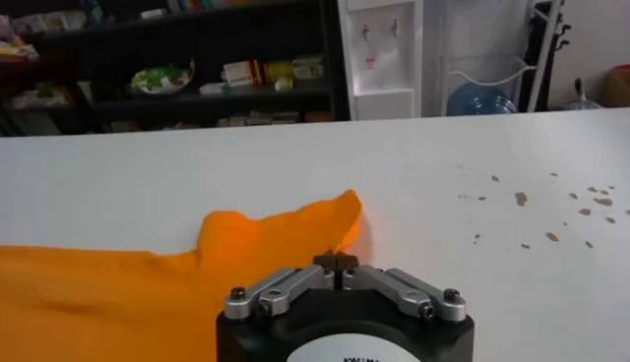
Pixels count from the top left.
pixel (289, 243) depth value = 0.9 ft
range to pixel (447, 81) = 4.6 ft
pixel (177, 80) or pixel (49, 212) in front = pixel (49, 212)
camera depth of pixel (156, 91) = 5.4 ft
